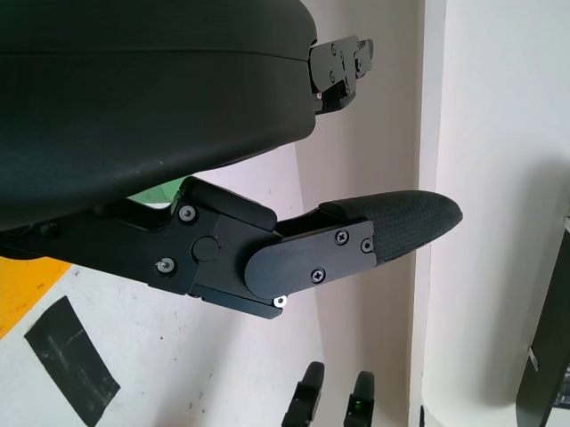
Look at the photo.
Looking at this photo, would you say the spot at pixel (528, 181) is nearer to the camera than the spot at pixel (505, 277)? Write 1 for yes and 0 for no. 1
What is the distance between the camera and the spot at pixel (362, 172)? Somewhere near 630 mm.
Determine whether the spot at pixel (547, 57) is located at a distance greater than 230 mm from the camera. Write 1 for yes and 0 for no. 1
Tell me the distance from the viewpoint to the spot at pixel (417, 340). About 720 mm from the camera.
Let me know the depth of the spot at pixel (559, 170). The camera is 556 mm from the spot at pixel (559, 170).
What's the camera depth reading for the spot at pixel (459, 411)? Maybe 864 mm.
